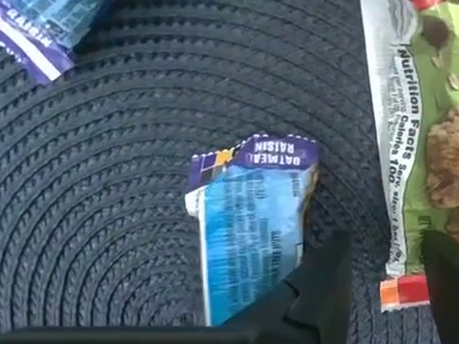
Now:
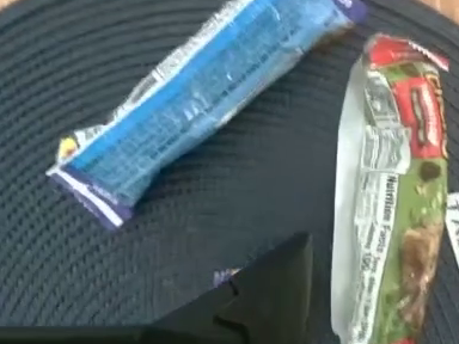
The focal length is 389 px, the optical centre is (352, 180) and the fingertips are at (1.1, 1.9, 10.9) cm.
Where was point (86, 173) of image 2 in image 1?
out of view
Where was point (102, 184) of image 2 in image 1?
[21, 8]
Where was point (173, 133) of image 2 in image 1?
out of view
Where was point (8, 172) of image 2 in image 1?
out of view
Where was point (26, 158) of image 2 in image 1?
out of view
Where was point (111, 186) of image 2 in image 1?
[33, 7]
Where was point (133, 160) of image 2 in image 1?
out of view
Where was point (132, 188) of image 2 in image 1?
[67, 14]
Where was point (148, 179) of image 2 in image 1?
[93, 4]
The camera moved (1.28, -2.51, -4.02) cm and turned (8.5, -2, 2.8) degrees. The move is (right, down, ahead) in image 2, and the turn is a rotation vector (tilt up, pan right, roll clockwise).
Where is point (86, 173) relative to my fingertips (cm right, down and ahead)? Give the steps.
Same point in image 1: out of view, so can't triangulate
Depth by eye ≈ 13.9 cm
Right of the camera = (x - centre x) · depth / focal length = (86 - 352) · 13.9 / 389 = -9.5 cm
Down from the camera = (y - centre y) · depth / focal length = (173 - 180) · 13.9 / 389 = -0.3 cm
From the fingertips = (right, down, depth) - fingertips = (-9.5, -0.3, 13.9) - (1.1, 1.9, 10.9) = (-10.6, -2.2, 3.0) cm
Between the fingers? no
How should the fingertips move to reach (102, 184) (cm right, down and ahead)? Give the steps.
Same point in image 1: (21, 8)
Lens distortion: small
Without the rotation = (21, 8) rotated by (-8.5, 2, -2.8) degrees = (53, 91)
Shift in y = 91 - 184 = -93 px
Pixels from centre = 91 - 180 = -89 px
Depth = (focal length · move down - pixels from centre · move ahead) / shift = (389 · (-2.51) - (-89) · (-4.02)) / (-93) = (-976.39 - 357.78) / (-93) = -1334.17 / (-93) = 14.3 cm
Right of the camera = (x - centre x) · depth / focal length = (102 - 352) · 14.3 / 389 = -9.2 cm
Down from the camera = (y - centre y) · depth / focal length = (184 - 180) · 14.3 / 389 = 0.1 cm
From the fingertips = (right, down, depth) - fingertips = (-9.2, 0.1, 14.3) - (1.1, 1.9, 10.9) = (-10.3, -1.8, 3.4) cm
Between the fingers? no
